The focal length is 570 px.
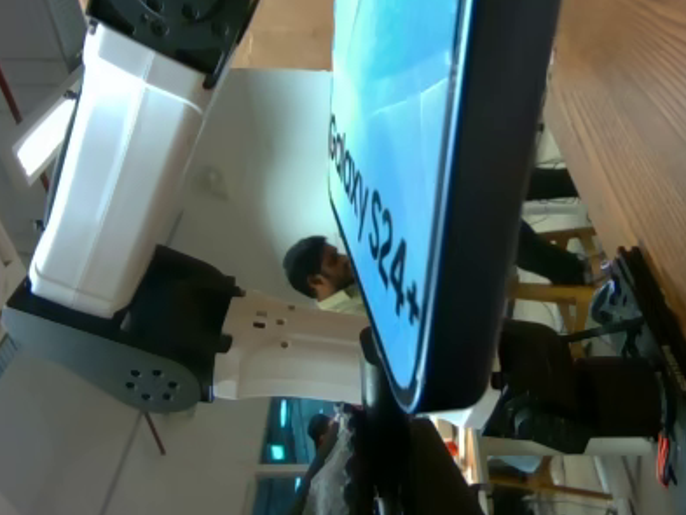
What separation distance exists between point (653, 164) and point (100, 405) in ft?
11.333

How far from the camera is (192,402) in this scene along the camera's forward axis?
37.9cm

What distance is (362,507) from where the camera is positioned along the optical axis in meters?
0.065

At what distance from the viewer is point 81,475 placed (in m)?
3.069

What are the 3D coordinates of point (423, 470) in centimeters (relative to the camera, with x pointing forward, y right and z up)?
(7.3, 1.1, -2.7)

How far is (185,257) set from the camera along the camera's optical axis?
404 millimetres

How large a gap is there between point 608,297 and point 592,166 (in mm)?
181

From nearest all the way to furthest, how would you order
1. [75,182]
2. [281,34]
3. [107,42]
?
[107,42]
[75,182]
[281,34]

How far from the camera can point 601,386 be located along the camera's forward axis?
411 mm

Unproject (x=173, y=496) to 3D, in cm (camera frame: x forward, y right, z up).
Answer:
(376.0, -105.6, -151.3)

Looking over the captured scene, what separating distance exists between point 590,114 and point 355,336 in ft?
1.366

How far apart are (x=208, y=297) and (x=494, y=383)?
20.4 centimetres

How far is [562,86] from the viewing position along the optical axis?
0.718 metres

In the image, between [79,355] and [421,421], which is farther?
[79,355]

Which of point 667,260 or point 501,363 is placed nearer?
point 501,363

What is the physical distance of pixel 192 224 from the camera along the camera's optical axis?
426.0cm

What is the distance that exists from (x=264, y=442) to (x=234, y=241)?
1.451 m

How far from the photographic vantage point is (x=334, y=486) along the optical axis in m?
0.070

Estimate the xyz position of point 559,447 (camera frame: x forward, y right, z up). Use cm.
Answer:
(41.3, 16.2, -14.2)

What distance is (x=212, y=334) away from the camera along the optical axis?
0.375 m

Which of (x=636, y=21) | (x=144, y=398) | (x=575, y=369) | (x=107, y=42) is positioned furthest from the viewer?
(x=636, y=21)

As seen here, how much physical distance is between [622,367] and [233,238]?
158.70 inches

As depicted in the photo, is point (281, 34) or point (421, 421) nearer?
point (421, 421)
